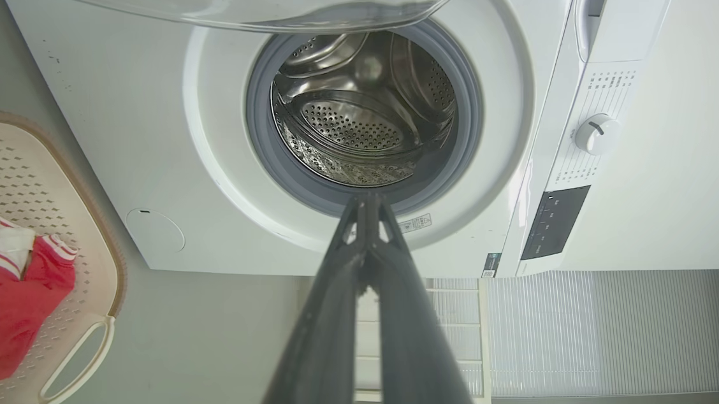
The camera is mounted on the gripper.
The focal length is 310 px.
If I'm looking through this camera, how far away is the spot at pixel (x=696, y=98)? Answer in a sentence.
The spot at pixel (x=696, y=98) sits 411 mm from the camera.

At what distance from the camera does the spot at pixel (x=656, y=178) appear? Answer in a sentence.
The spot at pixel (x=656, y=178) sits 495 mm from the camera.

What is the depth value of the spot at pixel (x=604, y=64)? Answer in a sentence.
The distance from the camera to the spot at pixel (x=604, y=64) is 378 mm.

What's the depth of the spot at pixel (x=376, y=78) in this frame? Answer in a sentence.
Looking through the camera, the spot at pixel (x=376, y=78) is about 468 mm away.

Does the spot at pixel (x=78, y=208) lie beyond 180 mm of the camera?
Yes.

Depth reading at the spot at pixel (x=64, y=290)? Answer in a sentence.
The spot at pixel (x=64, y=290) is at a depth of 402 mm.

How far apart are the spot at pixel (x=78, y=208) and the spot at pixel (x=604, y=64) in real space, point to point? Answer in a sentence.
Going straight from the spot at pixel (x=78, y=208) to the spot at pixel (x=604, y=64) covers 720 mm.

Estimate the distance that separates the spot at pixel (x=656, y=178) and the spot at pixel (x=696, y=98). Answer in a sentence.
The distance separating the spot at pixel (x=656, y=178) and the spot at pixel (x=696, y=98) is roughly 141 mm.

